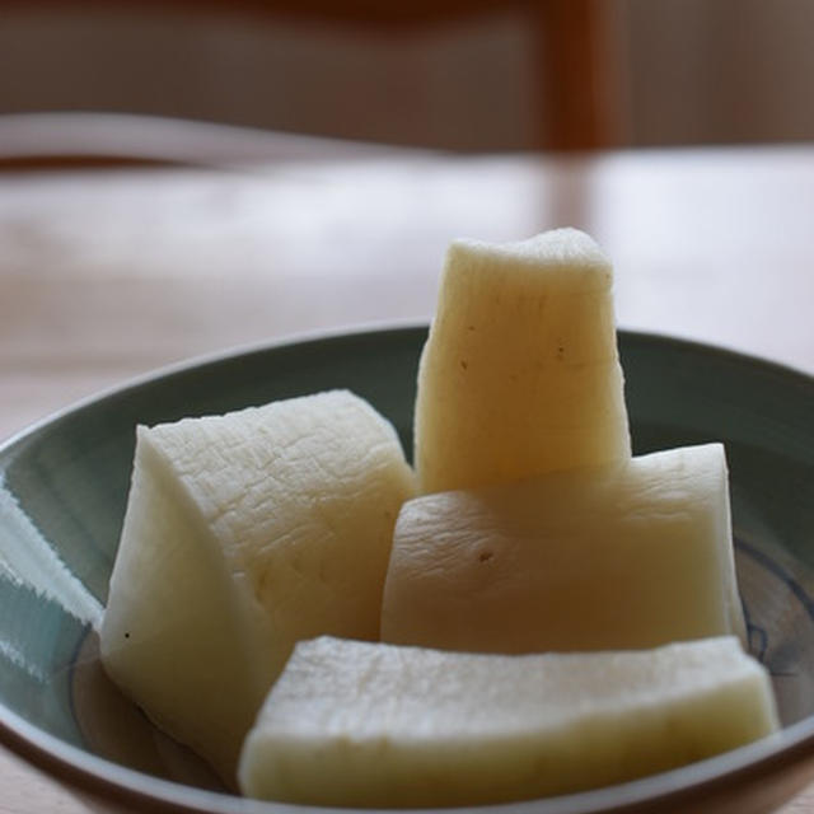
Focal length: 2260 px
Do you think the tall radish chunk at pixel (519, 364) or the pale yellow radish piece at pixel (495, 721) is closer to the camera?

I'd say the pale yellow radish piece.

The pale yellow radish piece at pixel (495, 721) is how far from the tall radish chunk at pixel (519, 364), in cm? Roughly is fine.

About 10 cm apart.

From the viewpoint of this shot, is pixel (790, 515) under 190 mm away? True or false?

false

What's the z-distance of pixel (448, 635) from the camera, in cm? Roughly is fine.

It's 40 cm away.

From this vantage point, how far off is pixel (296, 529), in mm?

About 422 mm from the camera.

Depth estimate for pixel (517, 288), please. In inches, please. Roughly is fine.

It's roughly 17 in from the lens.

